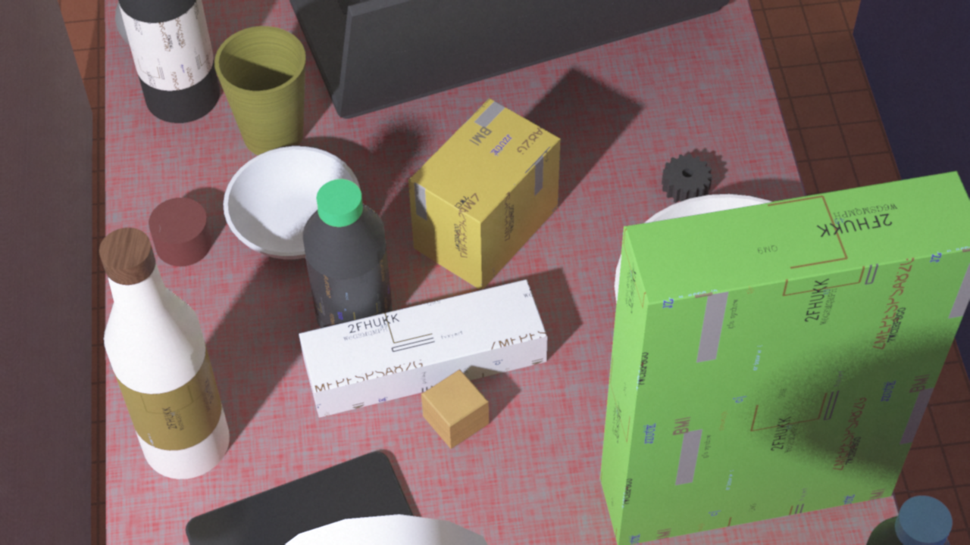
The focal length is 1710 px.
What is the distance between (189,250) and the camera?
49.67 inches

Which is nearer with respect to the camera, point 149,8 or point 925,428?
point 149,8

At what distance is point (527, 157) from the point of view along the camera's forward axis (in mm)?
1223

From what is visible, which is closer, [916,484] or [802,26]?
[916,484]

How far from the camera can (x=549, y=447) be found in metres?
1.185

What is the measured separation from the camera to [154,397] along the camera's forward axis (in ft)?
3.557

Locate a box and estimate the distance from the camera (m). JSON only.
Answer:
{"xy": [484, 193], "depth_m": 1.204}

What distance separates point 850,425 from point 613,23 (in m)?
0.431

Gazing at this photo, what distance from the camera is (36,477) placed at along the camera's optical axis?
5.424ft

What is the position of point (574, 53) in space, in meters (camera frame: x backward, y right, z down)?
(-1.388, 0.072, -0.178)

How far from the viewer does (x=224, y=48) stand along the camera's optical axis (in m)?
1.283

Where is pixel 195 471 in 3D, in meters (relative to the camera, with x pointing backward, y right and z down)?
(-1.169, -0.197, 0.136)

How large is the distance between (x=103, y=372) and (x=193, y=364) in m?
0.985

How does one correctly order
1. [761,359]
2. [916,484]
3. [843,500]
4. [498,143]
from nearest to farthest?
[761,359] < [843,500] < [498,143] < [916,484]

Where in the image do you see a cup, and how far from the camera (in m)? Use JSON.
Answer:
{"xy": [264, 70], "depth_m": 1.323}

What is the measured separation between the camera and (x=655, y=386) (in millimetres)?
973

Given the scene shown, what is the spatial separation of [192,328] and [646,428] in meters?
0.290

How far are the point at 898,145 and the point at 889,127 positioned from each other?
39 millimetres

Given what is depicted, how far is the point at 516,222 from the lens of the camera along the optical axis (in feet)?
4.089
